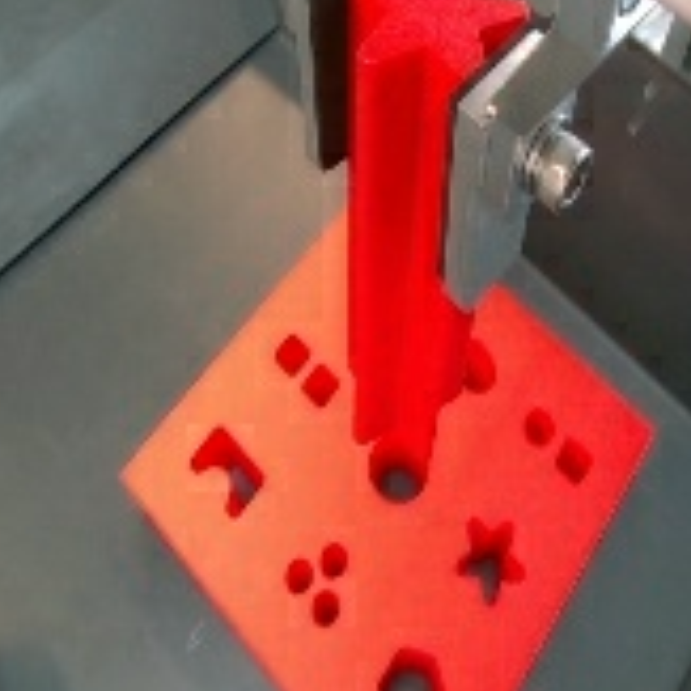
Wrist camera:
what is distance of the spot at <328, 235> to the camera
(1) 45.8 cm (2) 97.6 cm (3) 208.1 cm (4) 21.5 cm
(1)
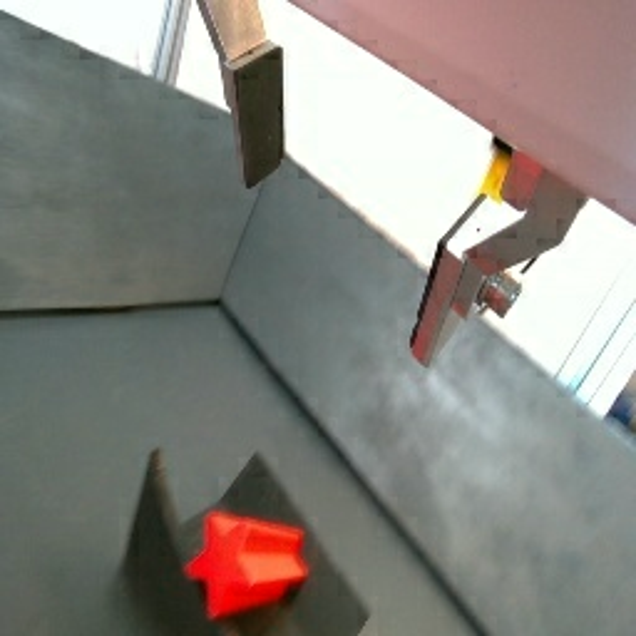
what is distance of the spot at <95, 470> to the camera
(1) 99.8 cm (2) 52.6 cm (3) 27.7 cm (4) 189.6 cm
(3)
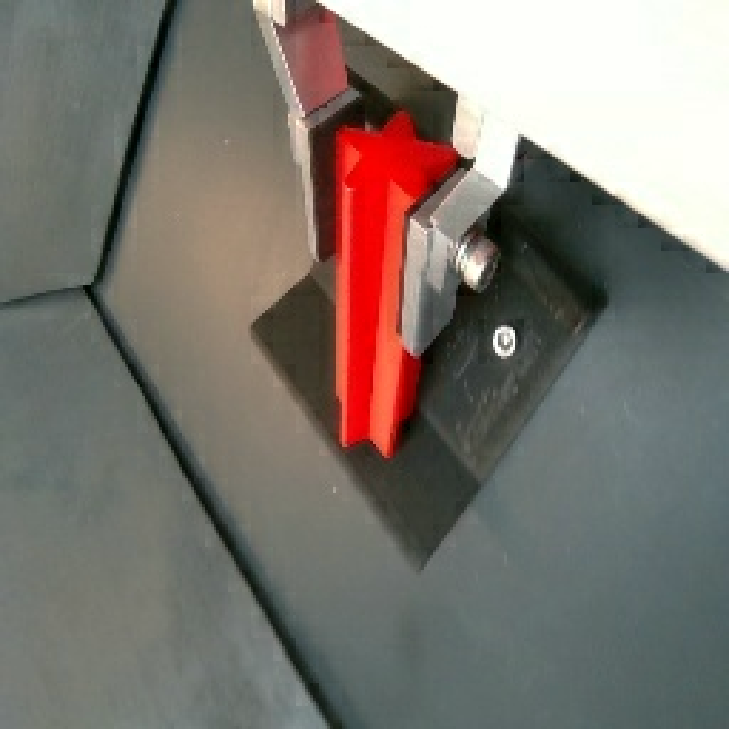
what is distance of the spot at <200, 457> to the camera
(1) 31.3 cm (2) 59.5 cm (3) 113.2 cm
(1)
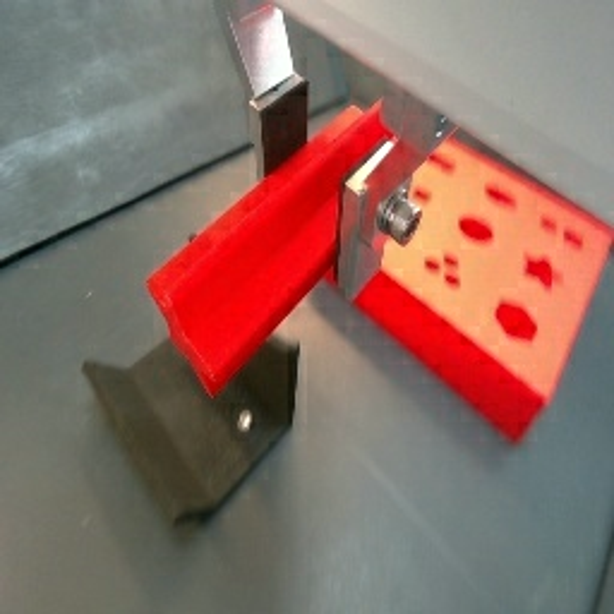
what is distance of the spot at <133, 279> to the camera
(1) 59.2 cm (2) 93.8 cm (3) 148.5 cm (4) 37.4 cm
(4)
